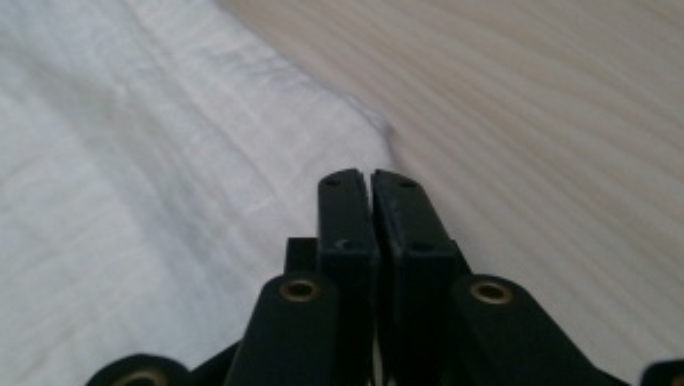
Say whether the spot at pixel x=417, y=272 is located less than 10 centimetres from the camera that shot this.
A. Yes
B. No
-> A.
Is the spot at pixel x=257, y=37 more distant from the camera than 30 centimetres?
A. No
B. Yes
-> A.
Can you tell how far the spot at pixel x=410, y=190 is from the camera?
A. 16.2 centimetres
B. 27.2 centimetres
C. 45.5 centimetres
D. 9.7 centimetres
-> D.
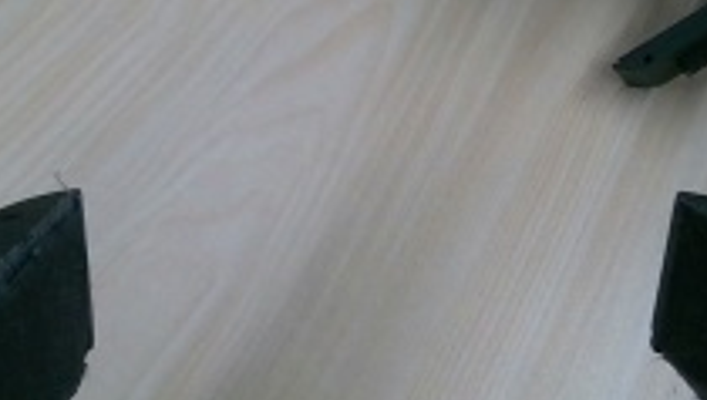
Say whether the spot at pixel x=301, y=99 is located less than 10 centimetres from the camera that shot this.
A. No
B. Yes
-> A.
Is the spot at pixel x=435, y=189 more distant from the camera than 14 centimetres?
A. No
B. Yes
-> B.
Can you tell how far the spot at pixel x=48, y=273 is from the camera?
A. 8.2 centimetres
B. 5.7 centimetres
-> A.
